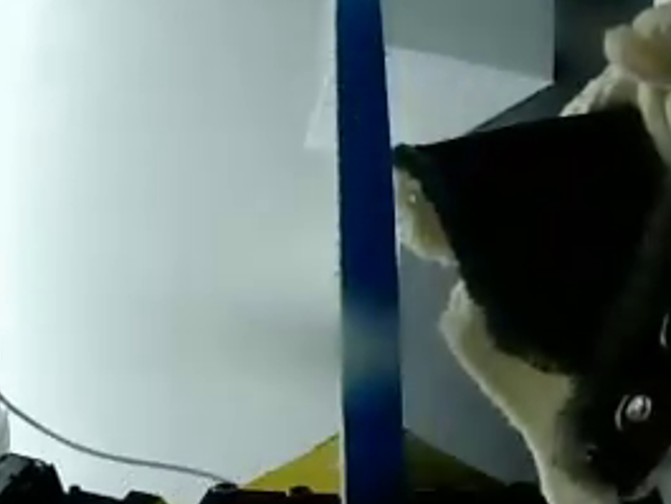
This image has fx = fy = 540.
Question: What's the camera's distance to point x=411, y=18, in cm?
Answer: I'd estimate 30.4 centimeters.

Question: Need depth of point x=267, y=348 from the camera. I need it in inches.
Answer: Approximately 60.1 inches.

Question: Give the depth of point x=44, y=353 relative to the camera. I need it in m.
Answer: 1.481 meters.

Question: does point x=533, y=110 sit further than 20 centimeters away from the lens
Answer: yes

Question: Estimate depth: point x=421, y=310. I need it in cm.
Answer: Close to 57.4 centimeters.

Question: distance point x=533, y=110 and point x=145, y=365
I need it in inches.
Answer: Around 56.0 inches.

